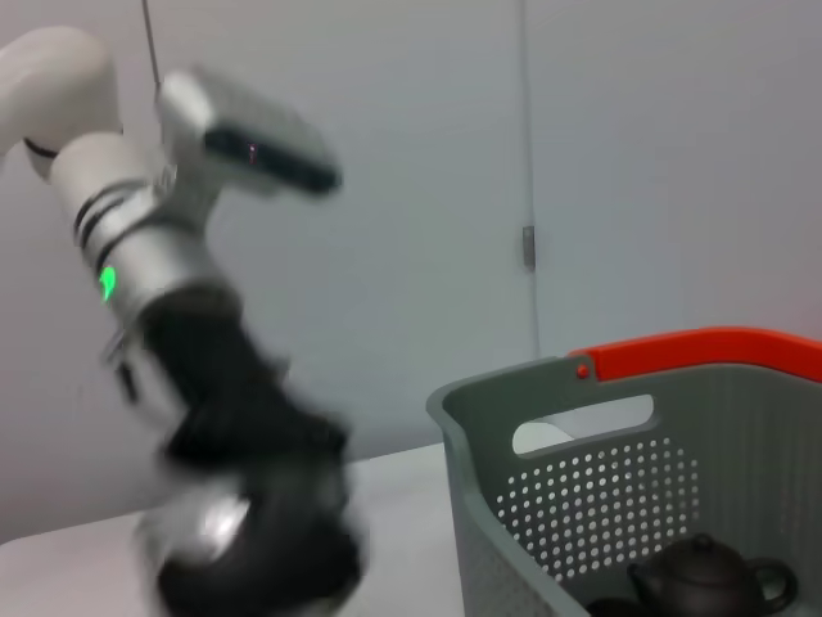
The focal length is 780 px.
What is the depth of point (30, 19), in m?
0.677
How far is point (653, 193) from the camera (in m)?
0.794
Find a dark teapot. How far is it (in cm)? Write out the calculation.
Location: (698, 577)
Opposite edges: (629, 575), (795, 575)
Apparent size = 795 - 629 = 166 px
Actual size ≈ 11.5 cm
Depth = focal length × actual size / apparent size = 780 × 11.5 / 166 = 54.0 cm
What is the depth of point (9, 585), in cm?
64.6
